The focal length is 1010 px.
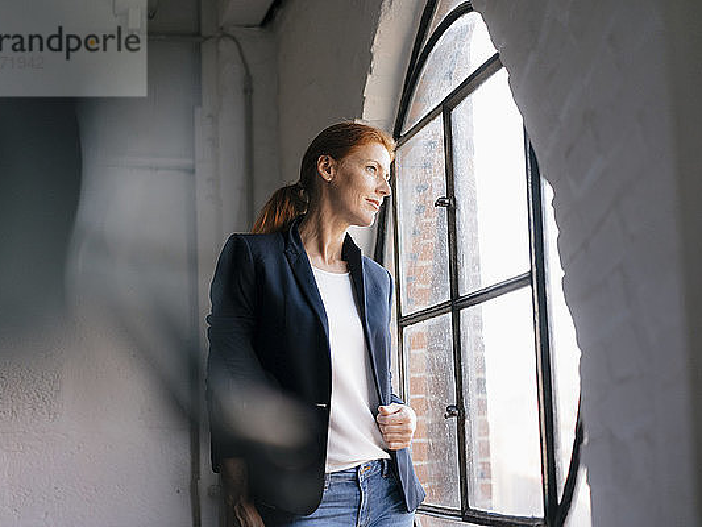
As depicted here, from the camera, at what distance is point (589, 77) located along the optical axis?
1701mm

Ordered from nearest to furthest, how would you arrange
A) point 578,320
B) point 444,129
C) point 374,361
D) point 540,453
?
point 578,320 < point 374,361 < point 540,453 < point 444,129

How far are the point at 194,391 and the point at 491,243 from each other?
7.39 ft

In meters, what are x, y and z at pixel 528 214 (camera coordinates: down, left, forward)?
(-0.13, -0.45, 2.57)

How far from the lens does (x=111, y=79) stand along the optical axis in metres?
4.91

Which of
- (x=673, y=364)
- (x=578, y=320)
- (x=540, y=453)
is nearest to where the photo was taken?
(x=673, y=364)

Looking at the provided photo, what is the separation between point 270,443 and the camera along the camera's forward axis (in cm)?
205

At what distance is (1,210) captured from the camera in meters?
4.69

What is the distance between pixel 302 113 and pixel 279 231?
2.26 m

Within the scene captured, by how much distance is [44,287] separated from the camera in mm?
4646

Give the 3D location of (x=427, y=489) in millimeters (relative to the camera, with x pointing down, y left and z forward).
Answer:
(753, -255, 3373)

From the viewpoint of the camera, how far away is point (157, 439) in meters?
4.66

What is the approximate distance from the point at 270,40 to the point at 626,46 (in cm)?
360

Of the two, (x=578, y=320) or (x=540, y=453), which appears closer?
(x=578, y=320)

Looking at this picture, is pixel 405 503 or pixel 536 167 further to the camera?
pixel 536 167

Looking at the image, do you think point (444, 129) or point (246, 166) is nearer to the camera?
point (444, 129)

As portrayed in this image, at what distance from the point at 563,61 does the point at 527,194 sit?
808 millimetres

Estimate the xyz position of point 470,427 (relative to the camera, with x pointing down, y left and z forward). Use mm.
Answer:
(488, -356, 3008)

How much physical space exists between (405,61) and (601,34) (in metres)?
1.99

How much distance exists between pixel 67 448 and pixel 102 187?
1218 millimetres

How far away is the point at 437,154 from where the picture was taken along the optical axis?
132 inches

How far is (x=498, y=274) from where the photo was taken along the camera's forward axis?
284 cm

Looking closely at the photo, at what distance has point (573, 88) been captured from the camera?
5.81 feet
